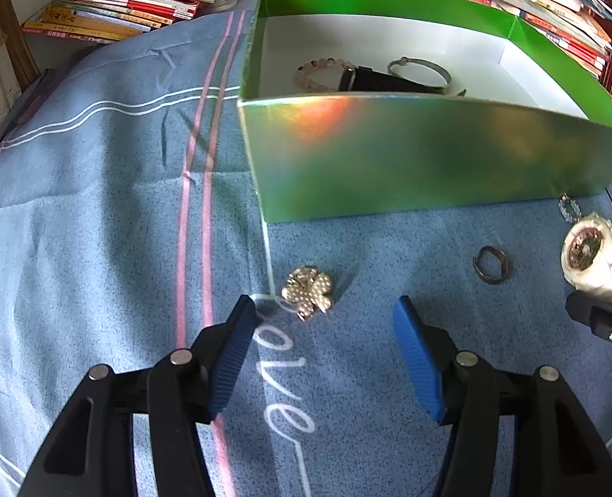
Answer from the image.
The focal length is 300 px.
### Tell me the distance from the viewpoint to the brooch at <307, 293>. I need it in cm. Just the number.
13.0

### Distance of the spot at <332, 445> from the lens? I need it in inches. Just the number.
4.0

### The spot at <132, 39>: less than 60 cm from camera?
yes

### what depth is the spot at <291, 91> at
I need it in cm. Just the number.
19.9

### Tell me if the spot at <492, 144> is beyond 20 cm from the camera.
no

